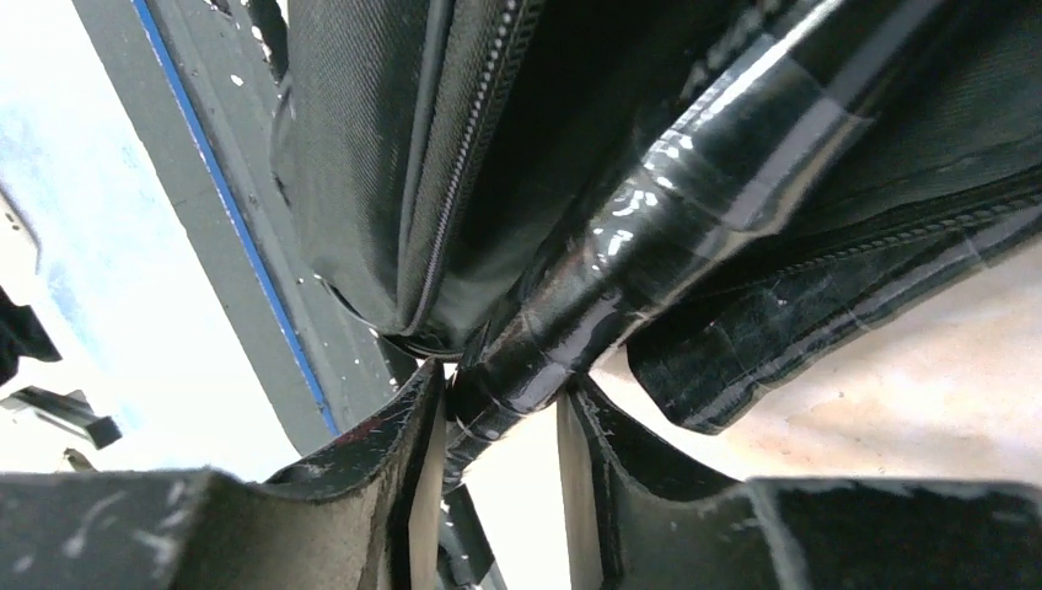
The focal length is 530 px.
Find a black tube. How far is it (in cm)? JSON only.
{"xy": [714, 189], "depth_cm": 7.6}
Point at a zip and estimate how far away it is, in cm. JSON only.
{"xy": [468, 160], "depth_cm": 9.7}
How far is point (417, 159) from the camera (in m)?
0.105
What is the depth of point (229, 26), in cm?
18.2
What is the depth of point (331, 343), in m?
0.233
